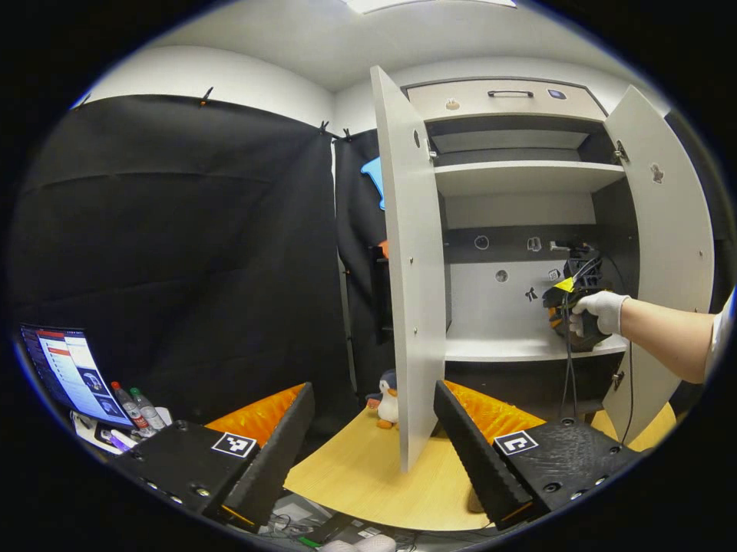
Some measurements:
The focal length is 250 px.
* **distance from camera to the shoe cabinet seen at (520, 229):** 60.2 centimeters
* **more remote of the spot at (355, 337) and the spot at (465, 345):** The spot at (355, 337)
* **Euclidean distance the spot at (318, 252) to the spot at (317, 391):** 71.3 centimeters
